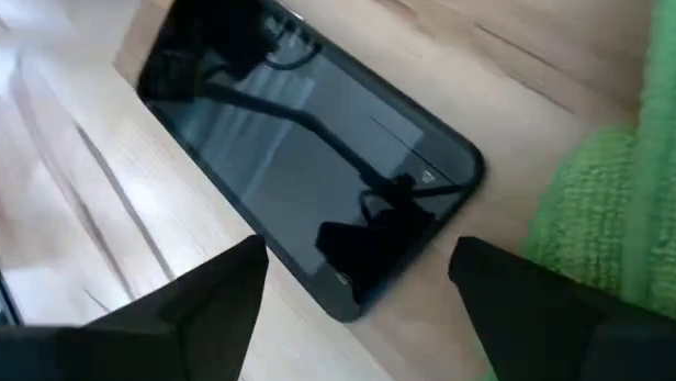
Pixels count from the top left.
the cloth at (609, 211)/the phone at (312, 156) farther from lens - the phone
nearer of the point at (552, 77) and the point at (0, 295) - the point at (552, 77)
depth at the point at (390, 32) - 12 cm
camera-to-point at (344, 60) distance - 12 cm
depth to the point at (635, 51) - 9 cm
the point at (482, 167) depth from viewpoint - 11 cm
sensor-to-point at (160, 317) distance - 6 cm
